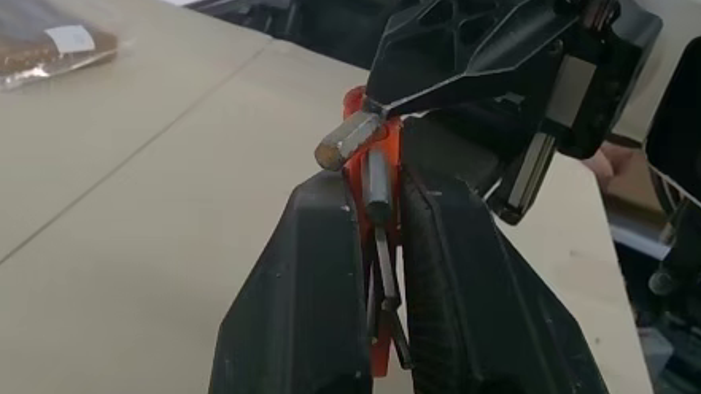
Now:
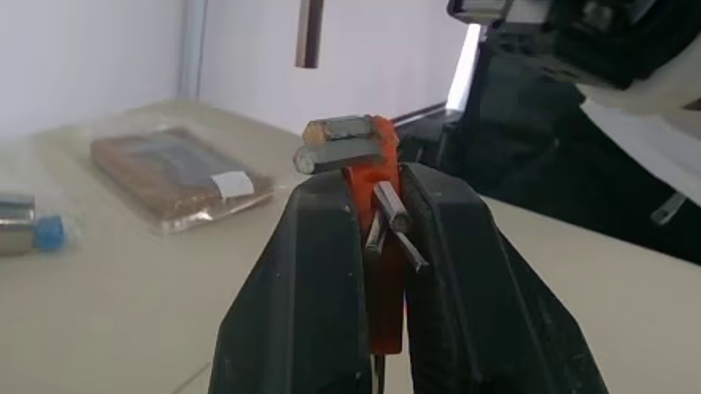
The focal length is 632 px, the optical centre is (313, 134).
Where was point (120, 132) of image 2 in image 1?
out of view
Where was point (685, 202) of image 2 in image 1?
hidden
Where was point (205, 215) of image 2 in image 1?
[41, 71]
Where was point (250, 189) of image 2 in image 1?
[90, 45]
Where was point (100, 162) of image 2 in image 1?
out of view
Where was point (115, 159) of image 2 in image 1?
out of view
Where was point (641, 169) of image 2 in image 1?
hidden
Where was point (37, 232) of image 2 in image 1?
out of view
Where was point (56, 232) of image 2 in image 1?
out of view
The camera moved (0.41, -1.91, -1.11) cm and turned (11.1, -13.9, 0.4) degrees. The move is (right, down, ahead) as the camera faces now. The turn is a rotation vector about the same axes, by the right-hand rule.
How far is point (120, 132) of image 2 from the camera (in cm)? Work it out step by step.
Same point in image 1: out of view, so can't triangulate
Depth ≈ 67.5 cm
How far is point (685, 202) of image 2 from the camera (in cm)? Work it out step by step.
Same point in image 1: hidden, so can't triangulate
Depth ≈ 73.2 cm
